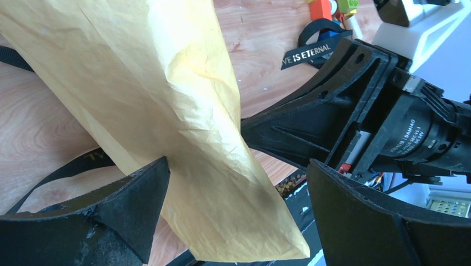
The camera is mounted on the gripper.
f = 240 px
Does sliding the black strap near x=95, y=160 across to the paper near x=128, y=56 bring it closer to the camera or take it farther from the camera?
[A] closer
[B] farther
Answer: A
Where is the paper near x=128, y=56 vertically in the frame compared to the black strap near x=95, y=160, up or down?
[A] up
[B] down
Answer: A
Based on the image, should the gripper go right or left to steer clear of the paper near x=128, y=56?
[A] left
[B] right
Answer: B
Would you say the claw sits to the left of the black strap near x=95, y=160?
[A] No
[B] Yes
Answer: A
